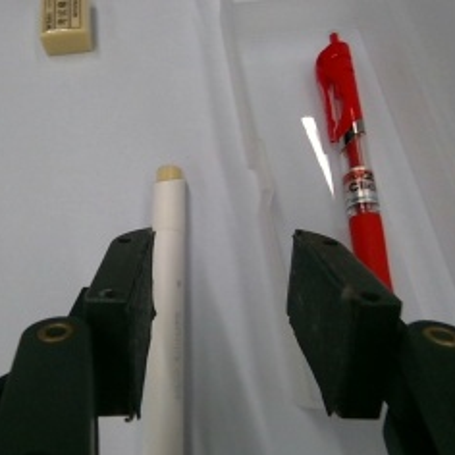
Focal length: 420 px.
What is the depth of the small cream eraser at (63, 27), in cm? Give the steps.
Real span ≈ 2.3 cm
Edges: (43, 27), (91, 27)
Span in pixels = 91 - 43 = 48 px
Distance from the camera = focal length · real span / span in pixels = 420 · 2.3 / 48 = 20.1 cm
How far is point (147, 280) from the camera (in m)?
0.091
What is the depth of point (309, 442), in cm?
13.6
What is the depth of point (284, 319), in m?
0.152
